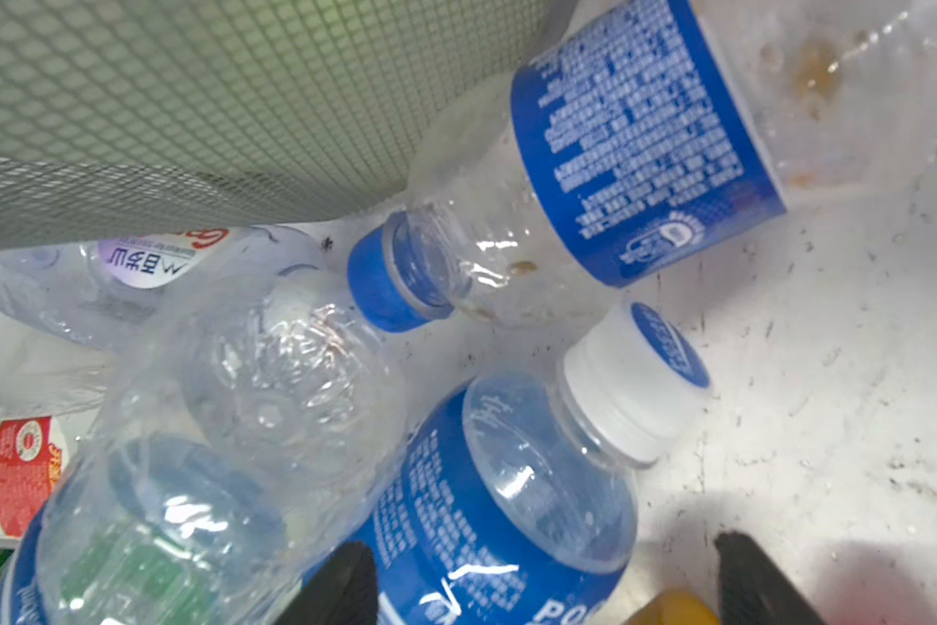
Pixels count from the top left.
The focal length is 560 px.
If a hand at the photo's centre reaches for the white cap at pixel (635, 372), does it go right or left?
A. right
B. left
A
If objects were handed over in order from the top of the image to the bottom, which of the bottle at pixel (501, 528) or the white cap at pixel (635, 372) would be handed over last?
A. the white cap
B. the bottle
B
